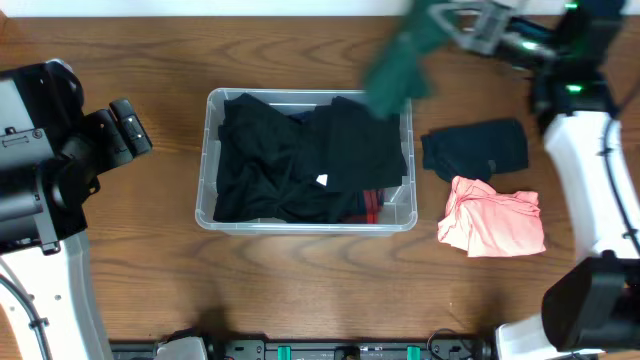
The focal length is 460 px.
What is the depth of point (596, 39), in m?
0.50
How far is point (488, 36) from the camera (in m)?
0.60
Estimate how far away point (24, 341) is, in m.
0.34
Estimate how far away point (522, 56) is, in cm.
58.0
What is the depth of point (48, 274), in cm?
34.1
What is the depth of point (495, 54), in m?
0.60
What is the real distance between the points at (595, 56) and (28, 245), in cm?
59.5
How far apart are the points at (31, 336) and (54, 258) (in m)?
0.06
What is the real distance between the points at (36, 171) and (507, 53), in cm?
53.9
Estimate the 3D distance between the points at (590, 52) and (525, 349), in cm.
37.6
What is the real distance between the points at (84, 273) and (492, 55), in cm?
53.7
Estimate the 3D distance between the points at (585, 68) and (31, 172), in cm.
58.2
